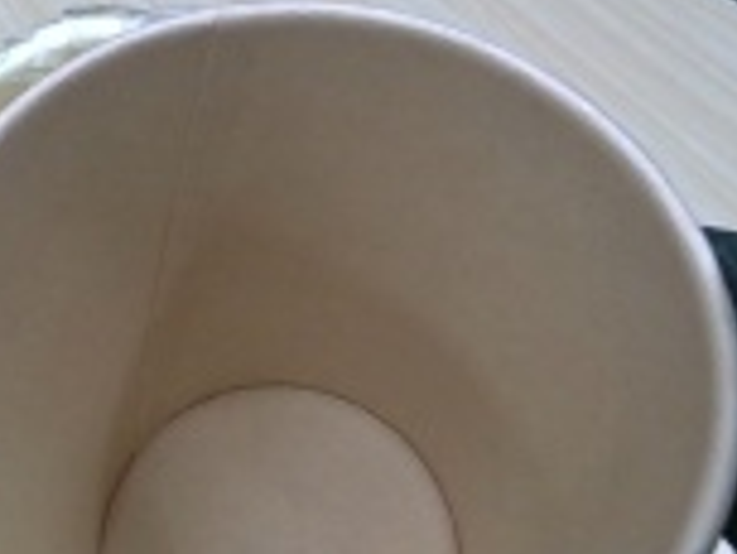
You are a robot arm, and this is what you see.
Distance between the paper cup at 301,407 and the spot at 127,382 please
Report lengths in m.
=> about 0.033 metres
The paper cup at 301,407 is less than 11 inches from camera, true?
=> yes
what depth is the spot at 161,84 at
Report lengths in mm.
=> about 95 millimetres
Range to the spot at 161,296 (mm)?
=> about 130 millimetres
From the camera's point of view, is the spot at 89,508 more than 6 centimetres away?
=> yes
